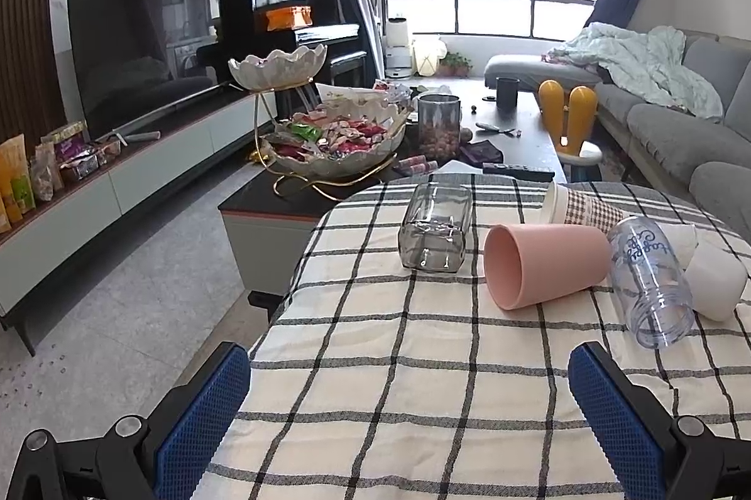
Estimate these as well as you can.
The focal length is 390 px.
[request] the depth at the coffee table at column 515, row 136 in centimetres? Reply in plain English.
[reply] Approximately 103.9 cm.
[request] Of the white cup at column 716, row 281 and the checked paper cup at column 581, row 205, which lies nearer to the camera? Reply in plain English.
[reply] The white cup is closest.
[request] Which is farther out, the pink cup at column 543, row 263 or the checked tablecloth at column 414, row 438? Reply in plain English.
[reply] The pink cup is deeper.
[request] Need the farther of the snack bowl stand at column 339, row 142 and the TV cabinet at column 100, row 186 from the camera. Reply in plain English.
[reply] It's the TV cabinet.
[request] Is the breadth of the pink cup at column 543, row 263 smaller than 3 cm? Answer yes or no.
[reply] no
